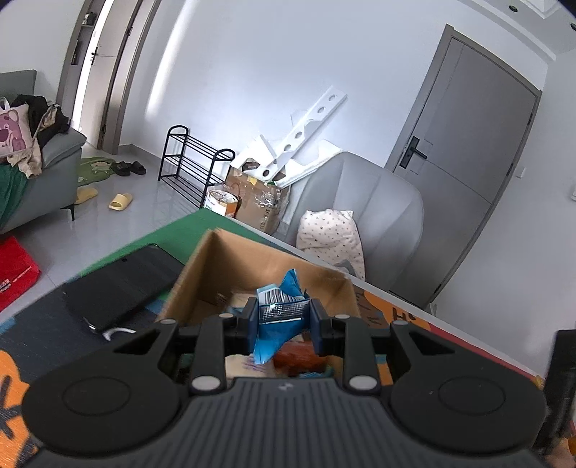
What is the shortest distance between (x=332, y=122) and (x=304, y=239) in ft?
3.815

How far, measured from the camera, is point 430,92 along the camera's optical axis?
4.560ft

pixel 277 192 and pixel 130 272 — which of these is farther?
pixel 277 192

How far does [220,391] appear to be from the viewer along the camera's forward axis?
58mm

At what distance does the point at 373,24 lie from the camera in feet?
4.357

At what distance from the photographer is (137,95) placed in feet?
6.705

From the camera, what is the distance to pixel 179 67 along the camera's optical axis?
1.893 m

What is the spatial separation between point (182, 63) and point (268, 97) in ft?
3.118

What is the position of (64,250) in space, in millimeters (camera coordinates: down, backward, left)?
(47, -1075, 1181)

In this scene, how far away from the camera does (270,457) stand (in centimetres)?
3.7

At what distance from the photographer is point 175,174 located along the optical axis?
2231 mm

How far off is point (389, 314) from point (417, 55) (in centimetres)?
179.2

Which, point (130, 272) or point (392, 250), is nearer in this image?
point (130, 272)

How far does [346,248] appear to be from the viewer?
0.925 m

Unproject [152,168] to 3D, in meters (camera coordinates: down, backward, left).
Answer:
(-0.689, -2.249, 1.251)

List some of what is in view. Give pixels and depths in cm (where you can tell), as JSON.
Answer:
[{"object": "cardboard box", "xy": [202, 274]}, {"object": "blue packet", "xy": [277, 326], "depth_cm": 13.7}]

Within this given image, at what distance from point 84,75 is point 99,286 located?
351.8cm

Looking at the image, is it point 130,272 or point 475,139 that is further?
point 475,139
